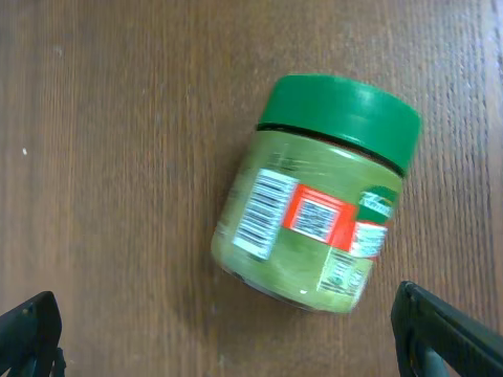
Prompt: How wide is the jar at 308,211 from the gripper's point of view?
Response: Maybe 6.2 cm.

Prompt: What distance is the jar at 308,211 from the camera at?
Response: The camera is 12.0 cm from the jar at 308,211.

